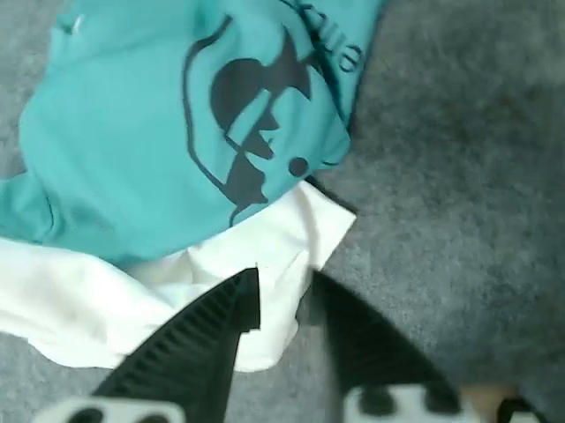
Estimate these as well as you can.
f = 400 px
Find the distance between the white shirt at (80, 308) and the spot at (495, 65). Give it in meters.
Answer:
Roughly 0.23 m in a straight line.
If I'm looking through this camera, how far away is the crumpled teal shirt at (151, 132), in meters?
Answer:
0.20 m, roughly.
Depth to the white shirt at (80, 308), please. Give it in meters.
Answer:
Close to 0.19 m.
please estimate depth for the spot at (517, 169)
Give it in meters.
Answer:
It's 0.20 m away.
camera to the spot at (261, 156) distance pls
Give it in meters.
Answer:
Roughly 0.19 m from the viewpoint.
